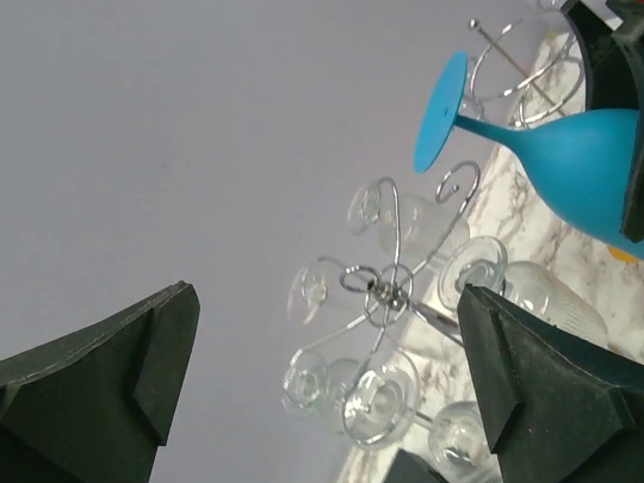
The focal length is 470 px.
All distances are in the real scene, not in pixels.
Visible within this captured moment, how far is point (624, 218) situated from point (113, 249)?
0.580 meters

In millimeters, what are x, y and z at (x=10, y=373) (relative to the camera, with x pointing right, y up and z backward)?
(-52, -22, -81)

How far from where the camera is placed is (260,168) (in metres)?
0.698

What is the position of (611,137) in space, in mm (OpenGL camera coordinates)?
(163, 59, -253)

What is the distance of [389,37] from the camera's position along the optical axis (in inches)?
30.08

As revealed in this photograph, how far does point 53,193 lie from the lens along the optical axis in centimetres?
58.8

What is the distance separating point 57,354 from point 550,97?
90.8cm

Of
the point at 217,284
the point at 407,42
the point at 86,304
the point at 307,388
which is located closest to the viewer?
the point at 307,388

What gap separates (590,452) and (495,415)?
0.049m

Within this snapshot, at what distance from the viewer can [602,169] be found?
0.254 meters

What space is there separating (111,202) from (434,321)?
1.468 feet

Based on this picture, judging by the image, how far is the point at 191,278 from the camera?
675 mm

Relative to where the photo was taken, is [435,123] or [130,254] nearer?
[435,123]

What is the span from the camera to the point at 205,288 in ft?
2.249

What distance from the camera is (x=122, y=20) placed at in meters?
0.594

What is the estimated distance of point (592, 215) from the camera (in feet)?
0.884

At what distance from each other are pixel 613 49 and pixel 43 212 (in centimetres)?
61.2

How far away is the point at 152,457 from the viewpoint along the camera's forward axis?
0.402ft

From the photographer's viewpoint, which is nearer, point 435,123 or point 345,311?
point 435,123

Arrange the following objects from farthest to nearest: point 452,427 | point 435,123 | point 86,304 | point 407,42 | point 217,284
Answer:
point 407,42, point 217,284, point 86,304, point 452,427, point 435,123

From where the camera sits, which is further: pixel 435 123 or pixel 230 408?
pixel 230 408

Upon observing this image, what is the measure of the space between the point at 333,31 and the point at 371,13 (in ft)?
0.260

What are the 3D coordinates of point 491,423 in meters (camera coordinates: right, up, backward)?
(0.045, -0.049, -0.122)
